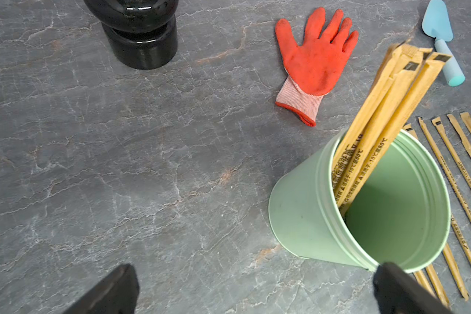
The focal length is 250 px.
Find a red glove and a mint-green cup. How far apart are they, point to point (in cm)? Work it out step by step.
Red glove: at (312, 62), depth: about 40.4 cm
Mint-green cup: at (398, 215), depth: about 23.5 cm
Offset in the image plane: about 18.8 cm
Depth offset = 40.4 - 23.5 = 16.9 cm
Straight-line distance = sqrt(offset in the image plane^2 + depth offset^2) = sqrt(18.8^2 + 16.9^2) = 25.3 cm
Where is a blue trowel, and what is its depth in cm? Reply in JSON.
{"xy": [435, 22], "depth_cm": 50.6}
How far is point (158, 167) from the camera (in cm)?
30.6
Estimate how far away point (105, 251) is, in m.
0.266
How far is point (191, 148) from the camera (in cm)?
32.4
